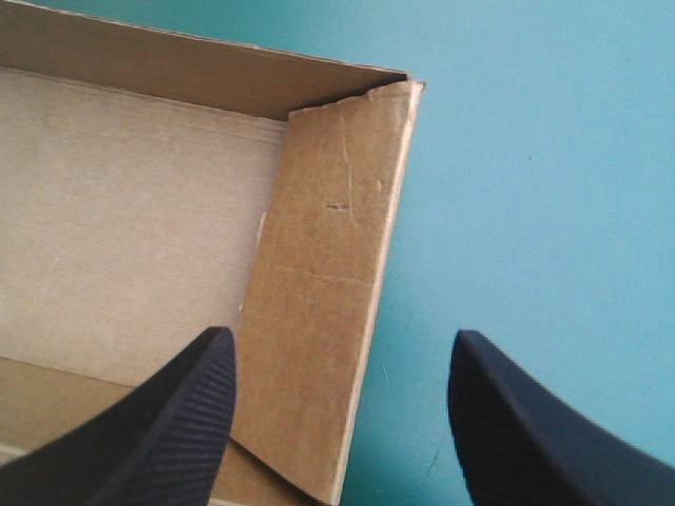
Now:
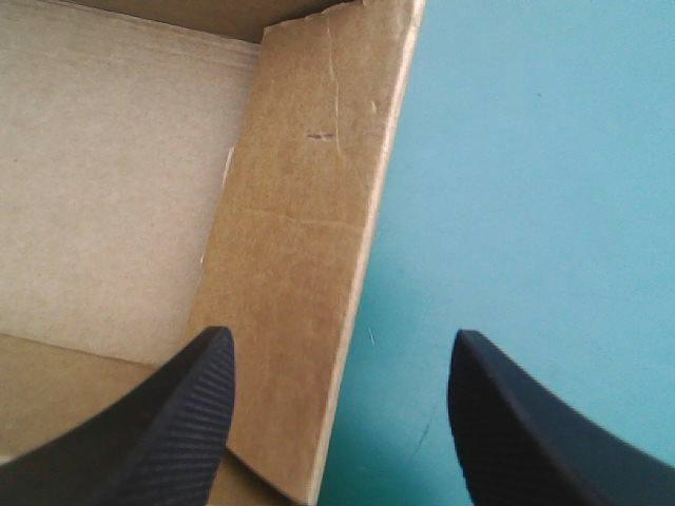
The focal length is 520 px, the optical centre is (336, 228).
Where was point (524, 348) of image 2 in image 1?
hidden
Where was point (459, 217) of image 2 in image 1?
[460, 267]
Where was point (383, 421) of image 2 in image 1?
[396, 449]
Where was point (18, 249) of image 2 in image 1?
[80, 301]
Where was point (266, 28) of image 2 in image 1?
[290, 113]
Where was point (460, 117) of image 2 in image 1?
[459, 179]
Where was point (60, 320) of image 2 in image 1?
[116, 362]
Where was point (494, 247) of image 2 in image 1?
[491, 292]
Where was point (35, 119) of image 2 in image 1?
[93, 189]
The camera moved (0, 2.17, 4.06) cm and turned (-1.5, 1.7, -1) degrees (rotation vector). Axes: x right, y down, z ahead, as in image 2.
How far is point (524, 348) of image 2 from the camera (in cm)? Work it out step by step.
Same point in image 1: hidden, so can't triangulate
Estimated depth ≈ 26.8 cm
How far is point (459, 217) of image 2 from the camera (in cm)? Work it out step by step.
Same point in image 1: (460, 267)
Lens distortion: small
Corrected for the turn = (460, 267) rotated by (1.5, -1.7, 1) degrees = (443, 255)
Parallax in y = 255 - 217 = 38 px
Pixels from centre = 255 - 228 = 27 px
Depth = (focal length * move down - pixels from centre * move ahead) / parallax = (520 * 2.17 - 27 * 4.06) / 38 = (1128.4 - 109.62) / 38 = 1018.78 / 38 = 26.8 cm
